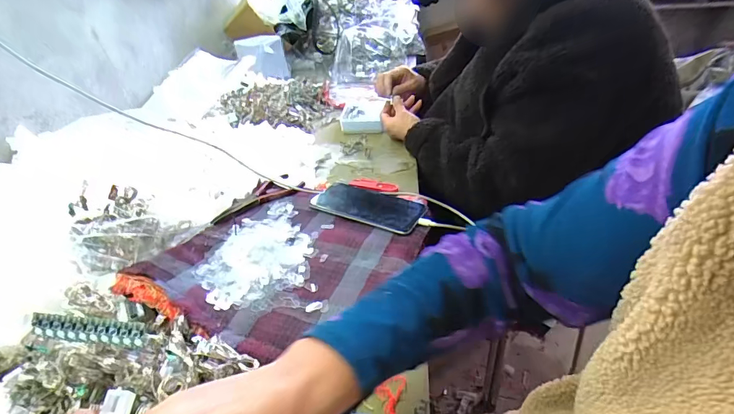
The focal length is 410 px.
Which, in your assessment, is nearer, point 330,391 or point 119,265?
point 330,391

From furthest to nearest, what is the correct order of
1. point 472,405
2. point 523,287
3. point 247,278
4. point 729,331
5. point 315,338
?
1. point 472,405
2. point 247,278
3. point 523,287
4. point 315,338
5. point 729,331

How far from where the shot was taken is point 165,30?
1.153 meters

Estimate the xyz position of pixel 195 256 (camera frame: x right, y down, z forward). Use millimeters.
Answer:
(-214, 62, 519)

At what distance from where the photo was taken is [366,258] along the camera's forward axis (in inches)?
20.03

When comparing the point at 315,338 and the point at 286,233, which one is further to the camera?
the point at 286,233

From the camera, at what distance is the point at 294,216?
59.5 cm

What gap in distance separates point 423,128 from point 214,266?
45.0cm

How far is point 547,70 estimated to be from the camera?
0.593m

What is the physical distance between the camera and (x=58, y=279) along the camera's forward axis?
47.0 cm

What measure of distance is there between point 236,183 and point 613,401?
59.8 cm

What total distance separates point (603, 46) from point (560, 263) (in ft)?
1.364

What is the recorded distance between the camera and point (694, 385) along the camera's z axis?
0.206 meters

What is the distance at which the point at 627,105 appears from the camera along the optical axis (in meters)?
0.614

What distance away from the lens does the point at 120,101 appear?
3.123 feet

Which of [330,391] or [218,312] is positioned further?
[218,312]

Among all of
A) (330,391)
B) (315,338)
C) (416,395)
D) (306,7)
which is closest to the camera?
(330,391)

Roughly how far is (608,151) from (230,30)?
132.2 centimetres

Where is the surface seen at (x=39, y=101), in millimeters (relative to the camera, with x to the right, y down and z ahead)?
(-577, -185, 732)

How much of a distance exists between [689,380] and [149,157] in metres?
0.772

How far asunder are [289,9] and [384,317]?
1.469 metres

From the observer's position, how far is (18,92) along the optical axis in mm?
699

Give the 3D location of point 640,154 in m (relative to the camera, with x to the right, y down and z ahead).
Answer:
(0.166, -0.032, 0.252)
